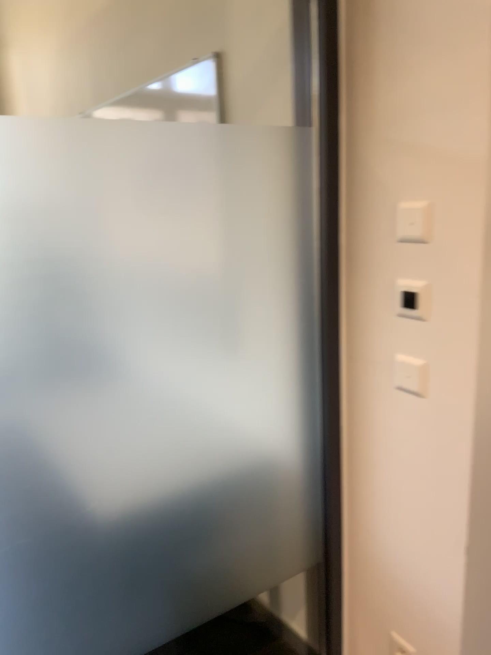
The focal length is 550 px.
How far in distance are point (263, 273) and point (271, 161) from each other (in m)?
0.28

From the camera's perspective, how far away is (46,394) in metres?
1.11

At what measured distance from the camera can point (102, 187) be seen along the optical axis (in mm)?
1103

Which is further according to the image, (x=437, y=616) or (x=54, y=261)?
(x=437, y=616)

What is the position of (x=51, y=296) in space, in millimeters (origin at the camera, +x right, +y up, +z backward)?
(-381, 46, -1082)

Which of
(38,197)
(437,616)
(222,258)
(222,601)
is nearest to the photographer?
(38,197)

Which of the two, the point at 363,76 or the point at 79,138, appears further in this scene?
the point at 363,76

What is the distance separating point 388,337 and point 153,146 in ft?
2.38

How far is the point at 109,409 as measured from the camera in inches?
46.7

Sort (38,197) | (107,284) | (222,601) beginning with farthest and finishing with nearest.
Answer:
(222,601) → (107,284) → (38,197)

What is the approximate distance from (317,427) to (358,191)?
66 centimetres

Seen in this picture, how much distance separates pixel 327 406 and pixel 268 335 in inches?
12.0

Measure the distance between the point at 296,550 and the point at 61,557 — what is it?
69cm

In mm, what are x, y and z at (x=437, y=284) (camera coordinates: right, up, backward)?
(423, 80, -1204)

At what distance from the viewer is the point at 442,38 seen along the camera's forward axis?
1.12 m

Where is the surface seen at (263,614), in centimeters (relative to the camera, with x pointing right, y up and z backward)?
(7, -111, -207)

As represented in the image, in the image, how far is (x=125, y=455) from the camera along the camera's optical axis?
4.01 ft

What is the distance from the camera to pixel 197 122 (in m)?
1.28

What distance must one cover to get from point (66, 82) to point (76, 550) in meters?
2.75

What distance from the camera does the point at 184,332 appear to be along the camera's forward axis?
1259 mm

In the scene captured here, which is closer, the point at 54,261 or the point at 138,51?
the point at 54,261

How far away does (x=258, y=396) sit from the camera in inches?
55.8

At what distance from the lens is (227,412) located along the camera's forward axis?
137cm
